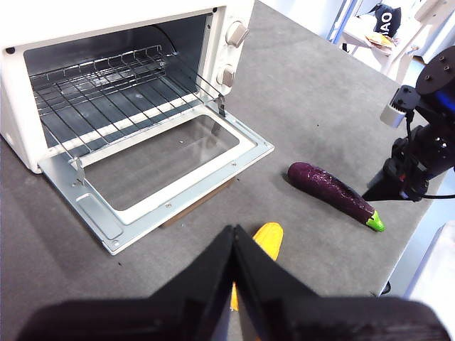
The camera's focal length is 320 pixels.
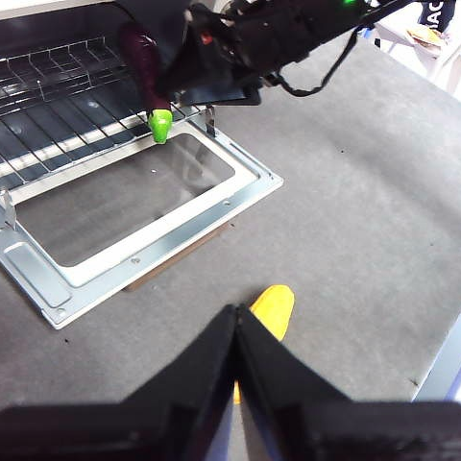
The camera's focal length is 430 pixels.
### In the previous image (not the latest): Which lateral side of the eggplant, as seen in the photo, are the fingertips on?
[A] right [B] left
[B] left

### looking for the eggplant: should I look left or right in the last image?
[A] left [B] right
[A] left

